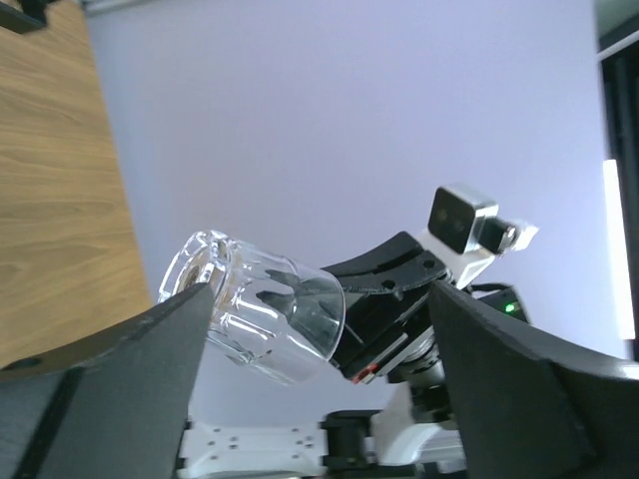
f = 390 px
How far away does the spot at pixel (x=383, y=114) sit from the point where this was shot, in m? Just the number.
0.771
Going by depth from the camera, is the spot at pixel (x=67, y=124) the nearer one relative to the spot at pixel (x=388, y=342)?
no
What distance separates the spot at pixel (x=170, y=156) from the camera, in m? Just the number.
0.811
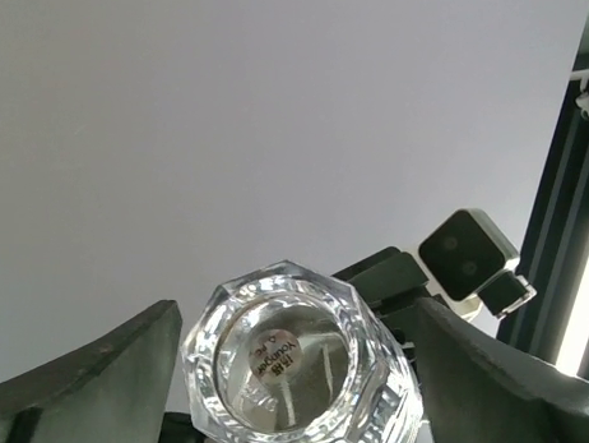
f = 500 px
How far away does the spot at pixel (x=133, y=21) sit from the point where this was shot, in m? Just the number.
0.699
Going by depth from the camera, is the spot at pixel (x=556, y=187) the nearer one relative to the spot at pixel (x=17, y=226)?
no
What distance separates the spot at pixel (x=154, y=27) from the camera, in m? Just the number.
0.706
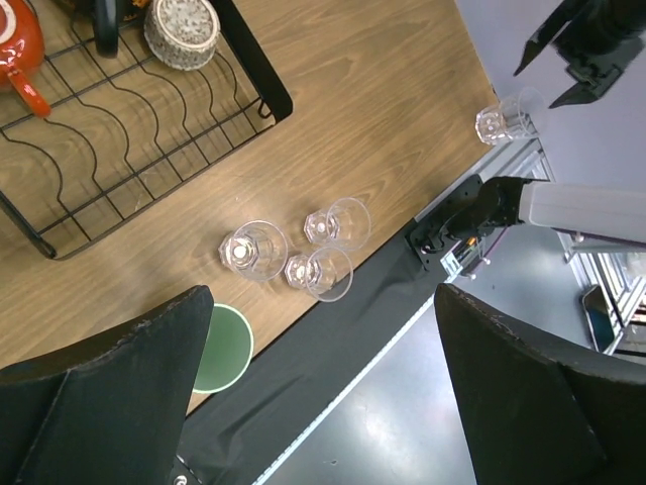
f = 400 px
How far away does the spot at pixel (x=199, y=328) sit from the point where this was shot, in m? Just the number.
0.136
Going by depth from the camera, is the spot at pixel (x=389, y=323) the nearer one relative to the spot at pixel (x=168, y=352)?
no
What distance separates the spot at pixel (x=525, y=214) from the camera, in m? Just the number.
0.506
